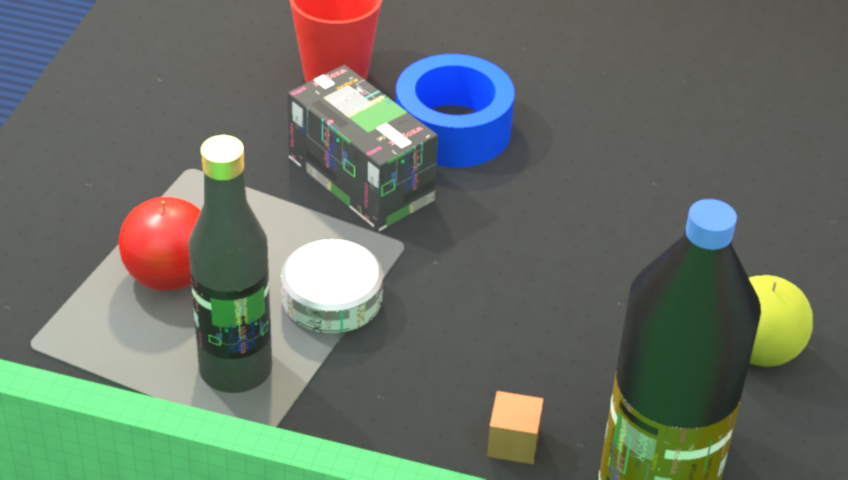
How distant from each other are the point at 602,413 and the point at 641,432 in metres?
0.20

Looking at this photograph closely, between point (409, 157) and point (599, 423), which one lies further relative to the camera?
point (409, 157)

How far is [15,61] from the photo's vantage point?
280.2cm

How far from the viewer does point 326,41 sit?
5.230ft

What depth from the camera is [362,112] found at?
1.51 m

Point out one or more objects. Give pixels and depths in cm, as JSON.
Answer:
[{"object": "box", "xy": [362, 146], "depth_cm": 147.5}, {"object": "cup", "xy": [335, 37], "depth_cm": 158.9}]

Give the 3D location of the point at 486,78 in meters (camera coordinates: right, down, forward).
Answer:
(0.059, -0.153, 1.606)

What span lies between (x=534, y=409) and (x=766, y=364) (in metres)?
0.21

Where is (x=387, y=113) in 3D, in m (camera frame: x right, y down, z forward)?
(-0.033, -0.113, 1.510)

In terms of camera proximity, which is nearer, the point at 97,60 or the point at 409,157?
the point at 409,157

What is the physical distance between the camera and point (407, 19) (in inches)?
68.78

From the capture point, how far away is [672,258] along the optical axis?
1.10 m

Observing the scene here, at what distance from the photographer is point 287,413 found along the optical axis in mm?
1352

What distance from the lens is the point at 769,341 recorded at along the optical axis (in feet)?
4.47

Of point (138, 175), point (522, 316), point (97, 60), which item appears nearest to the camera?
point (522, 316)

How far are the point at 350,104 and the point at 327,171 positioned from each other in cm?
6.5

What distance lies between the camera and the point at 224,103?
5.368 feet

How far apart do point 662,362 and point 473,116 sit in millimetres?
497
